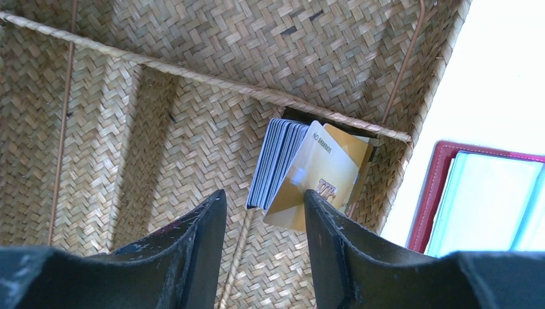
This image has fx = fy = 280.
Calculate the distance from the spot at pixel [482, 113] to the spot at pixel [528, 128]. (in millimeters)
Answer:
In the real scene, the spot at pixel [482, 113] and the spot at pixel [528, 128] are separated by 39 millimeters, point to point.
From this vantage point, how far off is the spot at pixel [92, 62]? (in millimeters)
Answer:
The estimated depth of the spot at pixel [92, 62] from the camera is 216 millimeters.
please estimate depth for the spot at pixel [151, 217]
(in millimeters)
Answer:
Looking through the camera, the spot at pixel [151, 217] is about 243 millimeters away.
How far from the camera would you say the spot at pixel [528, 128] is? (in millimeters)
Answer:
The range from the camera to the spot at pixel [528, 128] is 218 millimeters.
